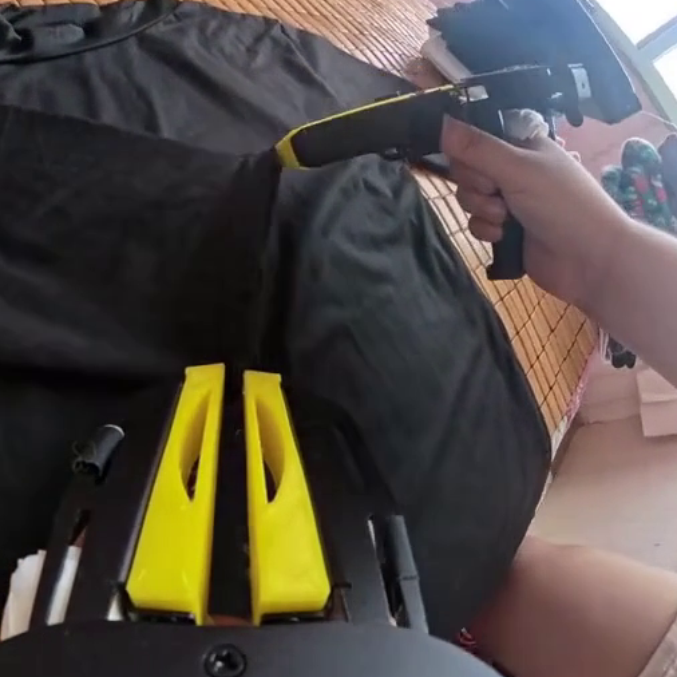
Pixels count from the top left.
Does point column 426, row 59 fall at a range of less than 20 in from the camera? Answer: no
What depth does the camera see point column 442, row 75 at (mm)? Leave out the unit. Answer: 620
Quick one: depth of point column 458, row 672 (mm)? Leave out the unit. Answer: 45
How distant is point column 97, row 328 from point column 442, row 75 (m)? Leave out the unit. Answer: 0.744
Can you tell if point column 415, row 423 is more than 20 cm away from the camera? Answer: yes
